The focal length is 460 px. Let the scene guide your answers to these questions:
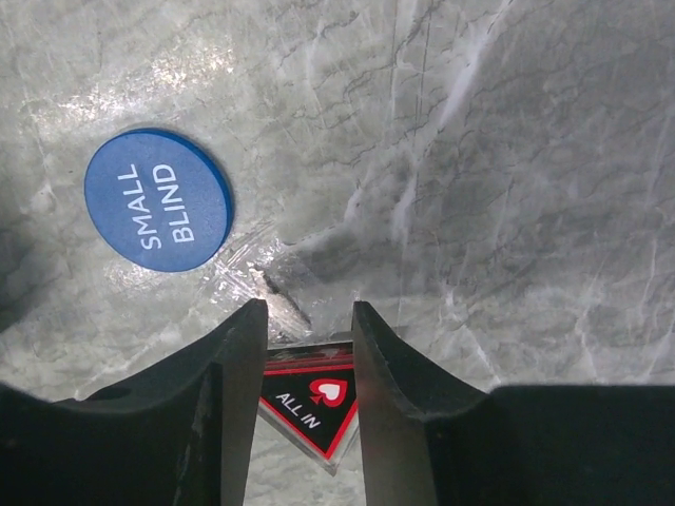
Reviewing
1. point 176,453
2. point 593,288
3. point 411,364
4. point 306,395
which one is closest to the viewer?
point 176,453

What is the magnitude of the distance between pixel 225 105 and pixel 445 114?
0.210ft

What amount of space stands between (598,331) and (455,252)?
0.059 metres

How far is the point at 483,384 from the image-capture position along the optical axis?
0.568 ft

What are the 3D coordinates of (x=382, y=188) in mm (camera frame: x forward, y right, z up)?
(142, 14, 20)

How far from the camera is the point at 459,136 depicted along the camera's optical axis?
133 millimetres

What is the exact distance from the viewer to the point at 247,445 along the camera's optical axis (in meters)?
0.111

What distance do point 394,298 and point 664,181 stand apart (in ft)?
0.286

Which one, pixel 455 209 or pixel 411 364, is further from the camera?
pixel 455 209

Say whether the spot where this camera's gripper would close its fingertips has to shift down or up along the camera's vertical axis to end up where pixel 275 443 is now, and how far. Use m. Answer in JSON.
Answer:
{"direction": "down", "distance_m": 0.065}

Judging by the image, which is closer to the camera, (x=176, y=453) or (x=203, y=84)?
(x=176, y=453)

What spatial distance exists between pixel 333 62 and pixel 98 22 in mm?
68

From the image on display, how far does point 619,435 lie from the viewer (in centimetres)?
3.2

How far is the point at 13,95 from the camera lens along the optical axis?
137 mm

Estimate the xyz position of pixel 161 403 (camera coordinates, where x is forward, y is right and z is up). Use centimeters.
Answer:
(6.4, -2.5, -2.1)

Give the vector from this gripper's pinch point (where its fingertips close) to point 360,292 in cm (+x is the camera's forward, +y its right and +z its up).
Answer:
(1.0, 1.8, 0.4)

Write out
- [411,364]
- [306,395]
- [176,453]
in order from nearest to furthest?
1. [176,453]
2. [411,364]
3. [306,395]

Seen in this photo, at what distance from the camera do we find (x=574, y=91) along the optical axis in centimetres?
12.5

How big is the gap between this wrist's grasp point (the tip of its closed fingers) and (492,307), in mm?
63

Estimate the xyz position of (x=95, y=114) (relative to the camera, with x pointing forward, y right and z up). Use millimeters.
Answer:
(138, -75, 43)

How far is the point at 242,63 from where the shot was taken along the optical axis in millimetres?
128

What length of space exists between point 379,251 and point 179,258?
0.223 feet

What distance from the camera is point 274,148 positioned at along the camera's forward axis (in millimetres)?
139

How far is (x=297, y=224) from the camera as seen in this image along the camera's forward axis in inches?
5.88

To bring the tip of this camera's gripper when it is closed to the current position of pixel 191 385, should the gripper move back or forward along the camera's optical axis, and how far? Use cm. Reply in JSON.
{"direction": "back", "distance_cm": 7.2}

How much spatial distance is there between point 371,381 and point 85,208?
12.0 cm
